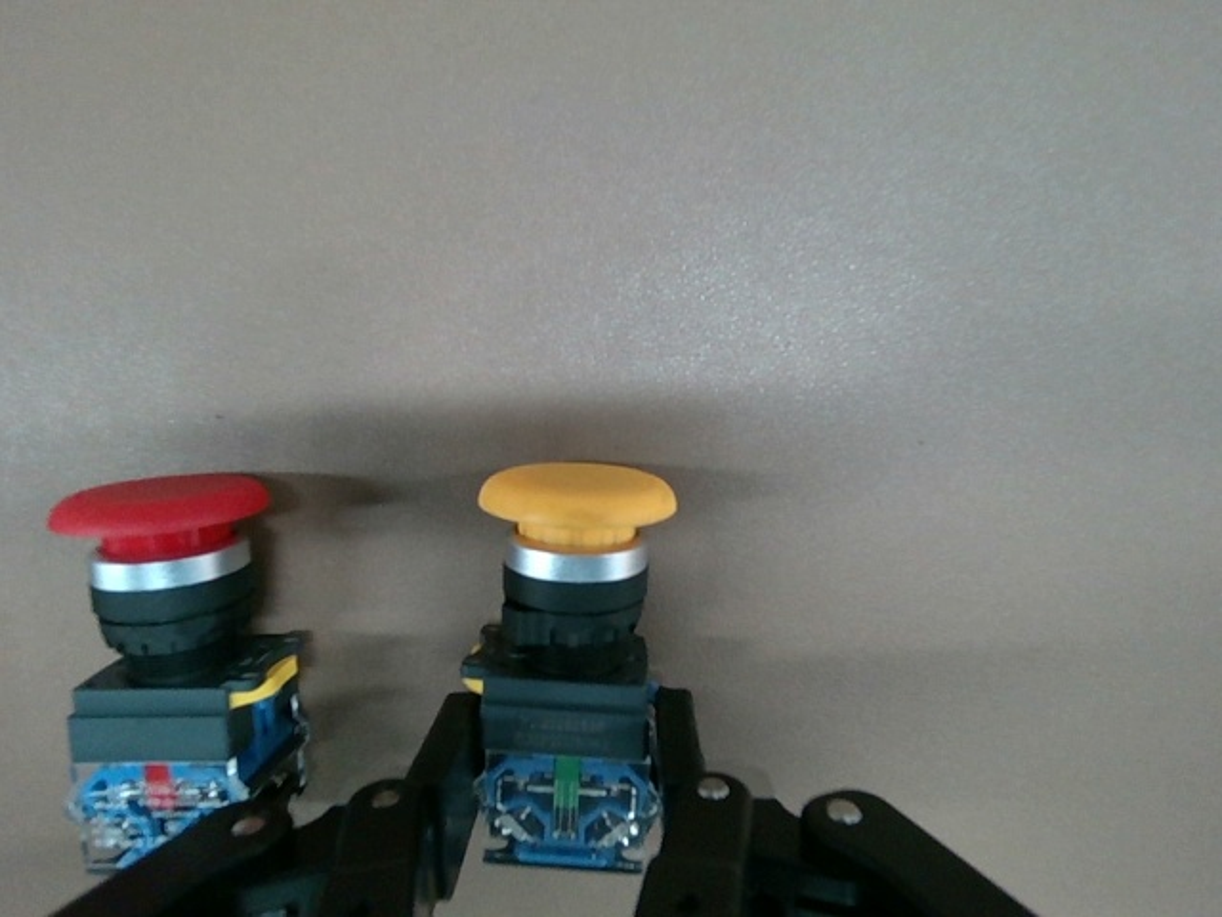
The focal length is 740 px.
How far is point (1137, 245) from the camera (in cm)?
15.7
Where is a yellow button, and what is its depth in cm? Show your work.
Location: (566, 505)
Edges: (480, 506), (676, 506)
Size in the image = 676 − 480 = 196 px
True size ≈ 3.8 cm
Distance = focal length × true size ÷ size in the image = 740 × 3.8 ÷ 196 = 14.3 cm
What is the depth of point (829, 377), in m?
0.162
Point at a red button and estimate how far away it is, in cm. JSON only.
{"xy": [176, 516], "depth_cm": 14.3}
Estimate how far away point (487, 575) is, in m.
0.169
